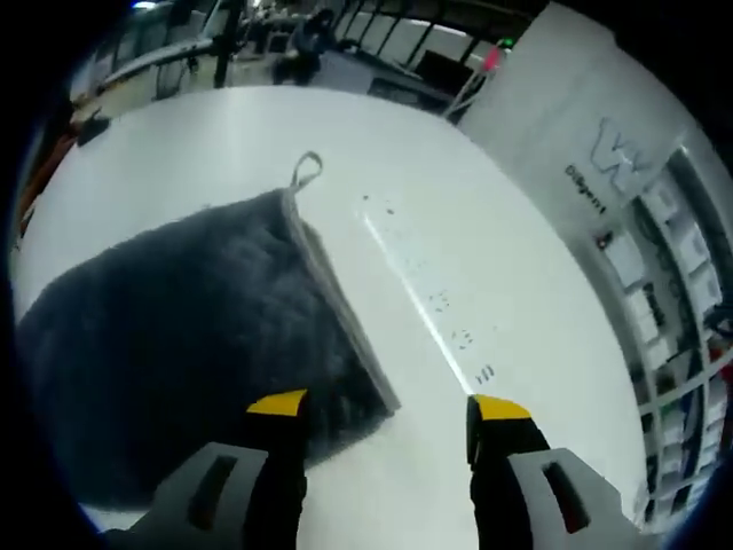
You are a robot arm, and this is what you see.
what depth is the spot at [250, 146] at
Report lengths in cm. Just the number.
24.7
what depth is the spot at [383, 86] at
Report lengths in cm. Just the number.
152.2
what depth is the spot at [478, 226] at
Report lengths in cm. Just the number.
34.3
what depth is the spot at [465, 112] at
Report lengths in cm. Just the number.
194.9
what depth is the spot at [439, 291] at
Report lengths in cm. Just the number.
23.5
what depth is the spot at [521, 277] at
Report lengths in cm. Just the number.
32.3
